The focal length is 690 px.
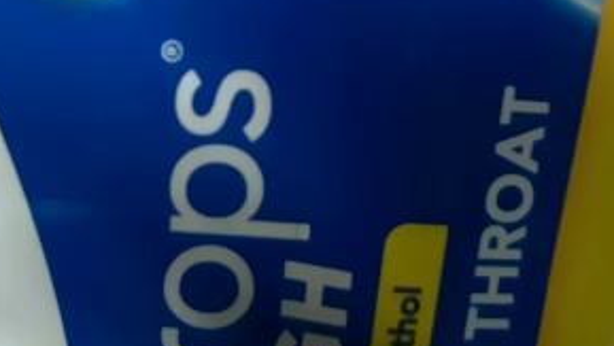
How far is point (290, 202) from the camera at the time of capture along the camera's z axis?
58 mm

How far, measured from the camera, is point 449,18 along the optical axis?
0.183 feet

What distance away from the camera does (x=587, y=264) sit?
2.59 inches

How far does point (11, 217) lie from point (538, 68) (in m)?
0.045

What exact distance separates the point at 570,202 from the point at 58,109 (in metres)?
0.044

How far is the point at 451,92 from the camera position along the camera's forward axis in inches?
2.27

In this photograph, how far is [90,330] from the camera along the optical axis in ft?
0.196

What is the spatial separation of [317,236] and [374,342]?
0.037 feet

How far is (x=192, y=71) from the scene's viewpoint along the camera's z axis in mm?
54

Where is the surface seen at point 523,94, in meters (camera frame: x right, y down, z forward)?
(0.018, -0.007, 0.059)

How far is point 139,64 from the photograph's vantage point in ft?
0.175

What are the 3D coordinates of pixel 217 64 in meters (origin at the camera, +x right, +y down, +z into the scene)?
(-0.007, -0.009, 0.054)

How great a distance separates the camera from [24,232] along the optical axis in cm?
5.7

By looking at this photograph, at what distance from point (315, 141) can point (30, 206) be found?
2.4 cm

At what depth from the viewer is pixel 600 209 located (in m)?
0.064

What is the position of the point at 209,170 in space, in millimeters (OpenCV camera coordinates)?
(-8, 0, 57)

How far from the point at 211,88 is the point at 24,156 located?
0.054 ft
